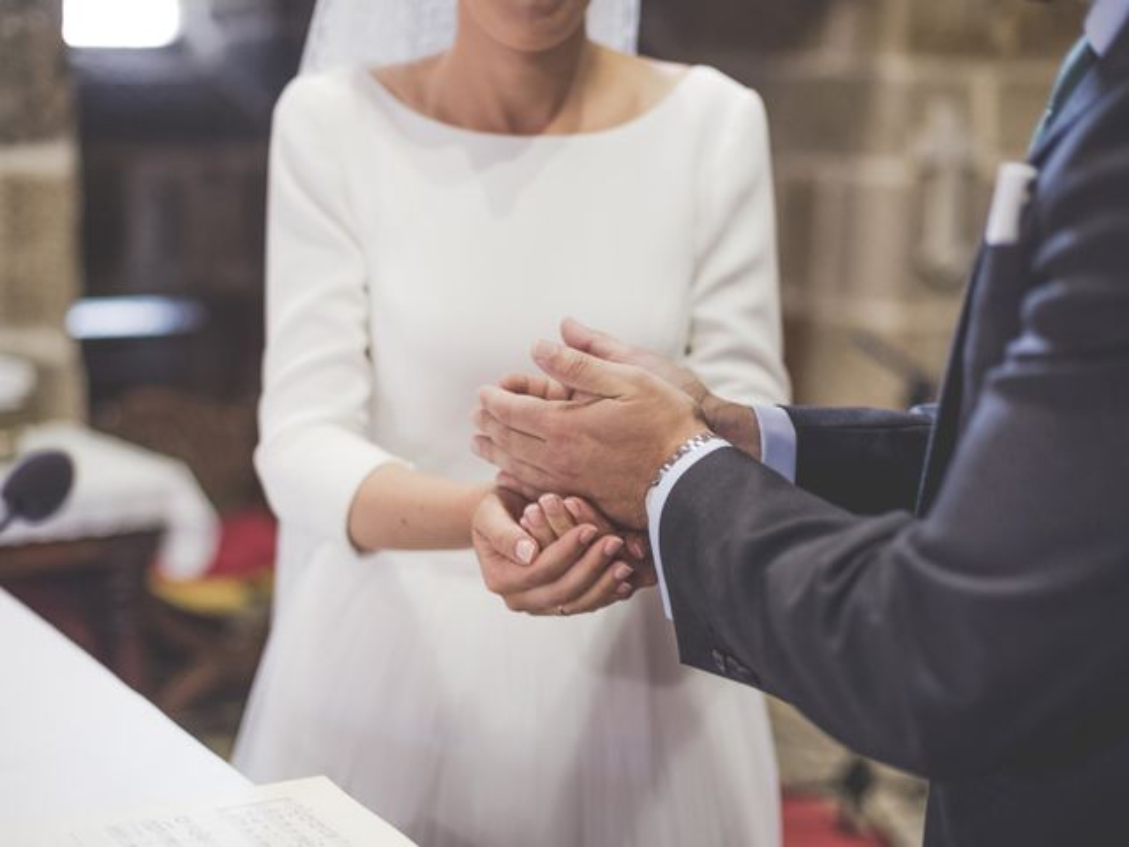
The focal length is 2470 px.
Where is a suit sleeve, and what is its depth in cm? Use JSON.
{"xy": [861, 456], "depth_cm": 180.0}
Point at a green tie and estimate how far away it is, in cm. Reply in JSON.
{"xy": [1066, 85], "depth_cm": 149.5}
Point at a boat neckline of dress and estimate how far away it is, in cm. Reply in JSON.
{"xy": [544, 136], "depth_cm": 204.7}
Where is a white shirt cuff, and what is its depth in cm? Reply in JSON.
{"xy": [662, 502], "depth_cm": 157.2}
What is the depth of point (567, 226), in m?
2.020
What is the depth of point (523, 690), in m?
1.974
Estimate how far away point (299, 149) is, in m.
2.005
